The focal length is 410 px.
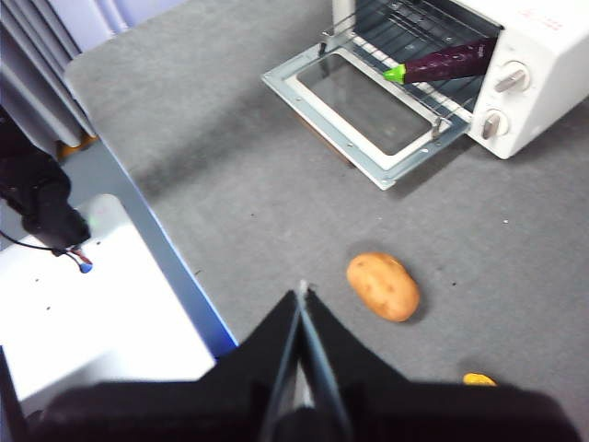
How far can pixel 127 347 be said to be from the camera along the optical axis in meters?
0.505

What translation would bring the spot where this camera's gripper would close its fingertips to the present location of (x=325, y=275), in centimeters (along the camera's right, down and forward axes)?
(3.0, 4.6, 39.8)

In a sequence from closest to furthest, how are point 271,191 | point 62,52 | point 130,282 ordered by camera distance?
1. point 130,282
2. point 271,191
3. point 62,52

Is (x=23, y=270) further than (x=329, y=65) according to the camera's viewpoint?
No

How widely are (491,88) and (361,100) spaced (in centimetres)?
22.4

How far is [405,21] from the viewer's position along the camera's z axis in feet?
2.342

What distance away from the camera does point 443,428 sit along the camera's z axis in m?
0.053

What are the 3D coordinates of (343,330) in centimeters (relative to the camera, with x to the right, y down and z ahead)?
(1.0, 2.7, 10.2)

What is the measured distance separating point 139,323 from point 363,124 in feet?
1.404

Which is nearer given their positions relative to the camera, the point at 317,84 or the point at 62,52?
the point at 317,84

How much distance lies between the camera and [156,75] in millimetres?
750

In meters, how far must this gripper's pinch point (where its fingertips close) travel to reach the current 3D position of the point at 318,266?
0.408

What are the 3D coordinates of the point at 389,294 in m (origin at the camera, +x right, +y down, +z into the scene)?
(0.097, 0.083, 0.460)

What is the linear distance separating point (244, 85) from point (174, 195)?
24.0 centimetres

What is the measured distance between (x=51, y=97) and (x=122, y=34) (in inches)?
33.02

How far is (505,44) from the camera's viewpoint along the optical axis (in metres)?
0.451

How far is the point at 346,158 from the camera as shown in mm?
619

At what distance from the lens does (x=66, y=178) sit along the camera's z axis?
533 mm

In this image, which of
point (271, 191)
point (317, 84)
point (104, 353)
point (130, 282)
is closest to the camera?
point (104, 353)

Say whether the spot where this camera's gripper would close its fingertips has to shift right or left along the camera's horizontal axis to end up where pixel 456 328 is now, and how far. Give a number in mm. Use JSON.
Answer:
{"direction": "right", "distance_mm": 179}

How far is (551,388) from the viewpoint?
0.444 metres

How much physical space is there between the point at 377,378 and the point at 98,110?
30.35 inches

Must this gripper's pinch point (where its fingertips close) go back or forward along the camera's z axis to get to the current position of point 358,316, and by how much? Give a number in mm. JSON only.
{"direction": "forward", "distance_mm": 367}

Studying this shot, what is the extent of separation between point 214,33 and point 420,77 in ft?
1.420

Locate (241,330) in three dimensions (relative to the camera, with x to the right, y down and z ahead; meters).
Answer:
(-0.073, 0.135, 0.507)

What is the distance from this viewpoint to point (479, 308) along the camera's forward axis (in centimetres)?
49.3

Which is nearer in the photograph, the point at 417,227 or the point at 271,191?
the point at 417,227
